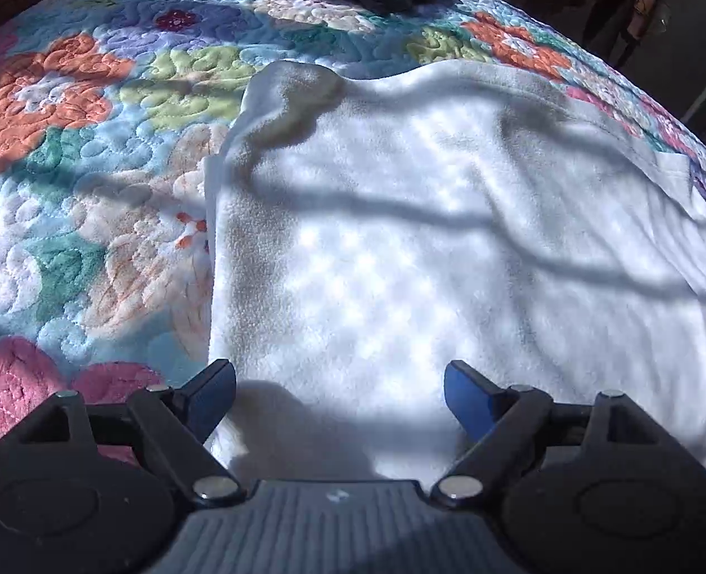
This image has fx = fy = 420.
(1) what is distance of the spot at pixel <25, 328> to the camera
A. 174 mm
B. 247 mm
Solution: A.
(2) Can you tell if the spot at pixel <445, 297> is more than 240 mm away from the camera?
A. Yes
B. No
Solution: B.
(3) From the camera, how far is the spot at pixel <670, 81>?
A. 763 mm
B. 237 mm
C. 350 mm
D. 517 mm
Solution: A.
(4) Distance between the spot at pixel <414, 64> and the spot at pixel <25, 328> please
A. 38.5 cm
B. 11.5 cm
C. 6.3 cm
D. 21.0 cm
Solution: A.
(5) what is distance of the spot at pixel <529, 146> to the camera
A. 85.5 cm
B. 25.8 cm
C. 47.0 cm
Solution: B.
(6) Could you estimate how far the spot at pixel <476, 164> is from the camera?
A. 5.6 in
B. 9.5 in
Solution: B.
